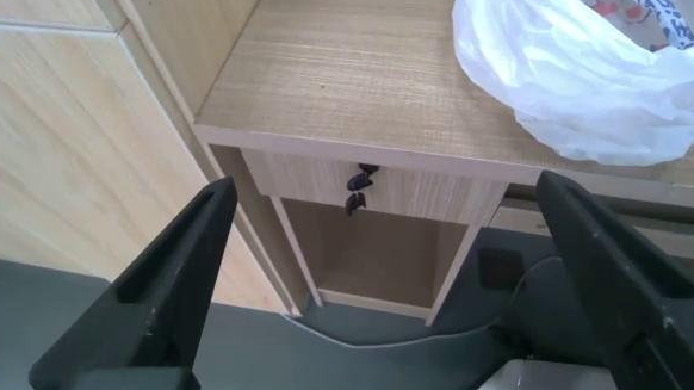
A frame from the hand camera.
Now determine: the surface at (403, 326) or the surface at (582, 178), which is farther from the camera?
the surface at (403, 326)
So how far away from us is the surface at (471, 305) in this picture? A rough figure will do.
98 centimetres
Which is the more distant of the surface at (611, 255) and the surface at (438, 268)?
the surface at (438, 268)
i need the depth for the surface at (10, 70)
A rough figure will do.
34 centimetres
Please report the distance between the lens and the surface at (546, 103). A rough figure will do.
32 centimetres
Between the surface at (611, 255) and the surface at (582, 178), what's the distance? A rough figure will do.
30 centimetres
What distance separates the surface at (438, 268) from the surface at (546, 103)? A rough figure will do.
57 centimetres
